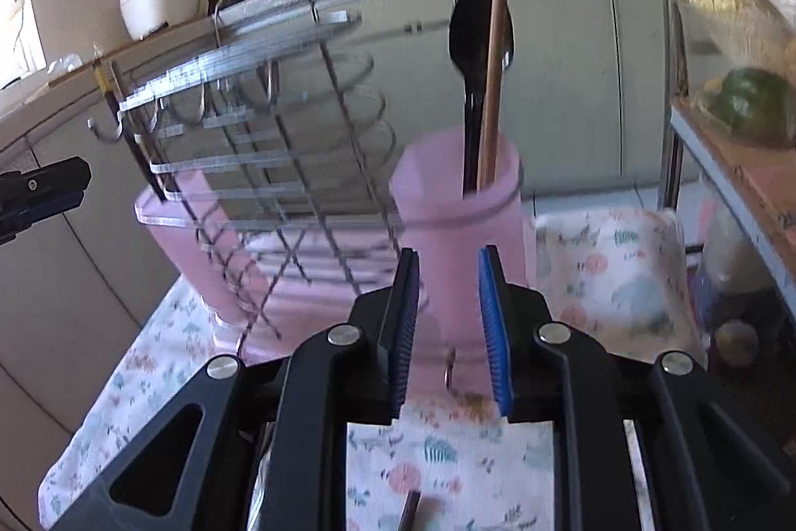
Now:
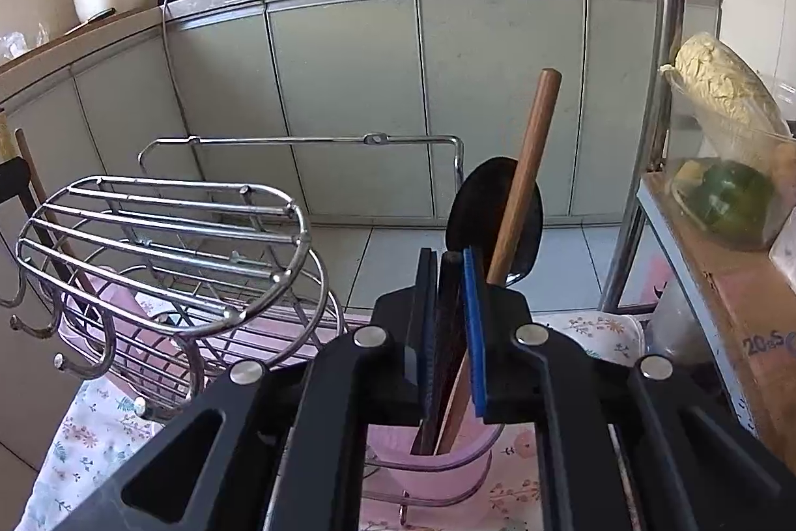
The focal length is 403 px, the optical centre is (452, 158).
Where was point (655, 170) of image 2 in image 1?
[683, 94]
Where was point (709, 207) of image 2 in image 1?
[732, 112]
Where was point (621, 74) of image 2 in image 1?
[651, 30]
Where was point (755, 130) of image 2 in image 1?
[763, 35]
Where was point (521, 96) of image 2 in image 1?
[560, 60]
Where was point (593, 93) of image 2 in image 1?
[627, 51]
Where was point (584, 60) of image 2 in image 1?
[615, 21]
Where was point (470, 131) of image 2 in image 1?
[516, 100]
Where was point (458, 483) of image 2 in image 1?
hidden
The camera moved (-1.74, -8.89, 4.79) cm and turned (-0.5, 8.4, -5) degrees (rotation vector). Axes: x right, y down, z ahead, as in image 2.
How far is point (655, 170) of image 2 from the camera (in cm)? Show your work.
In image 1: (683, 94)
Lens distortion: too large to triangulate
Estimated depth ~ 51.9 cm
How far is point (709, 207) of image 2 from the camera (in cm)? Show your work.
In image 1: (732, 112)
Lens distortion: too large to triangulate
Estimated depth ~ 38.4 cm
